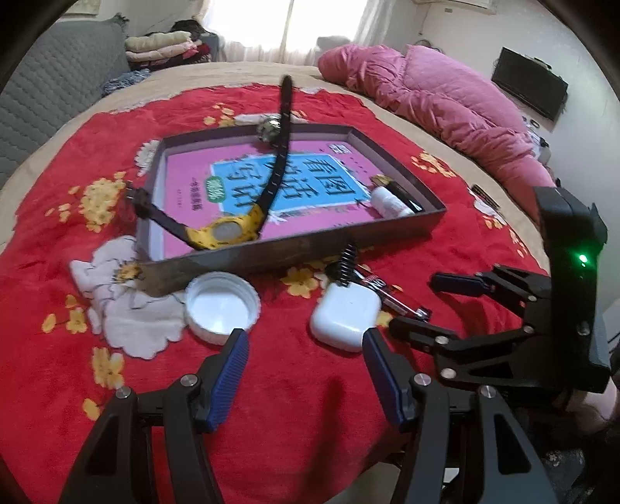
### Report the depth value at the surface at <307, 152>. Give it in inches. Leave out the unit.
12.4

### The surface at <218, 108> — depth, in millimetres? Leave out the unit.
365

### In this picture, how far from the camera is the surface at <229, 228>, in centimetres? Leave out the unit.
17.8

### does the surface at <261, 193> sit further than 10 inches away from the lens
No.

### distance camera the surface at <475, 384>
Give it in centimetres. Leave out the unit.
9.2

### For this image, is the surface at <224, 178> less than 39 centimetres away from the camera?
Yes.

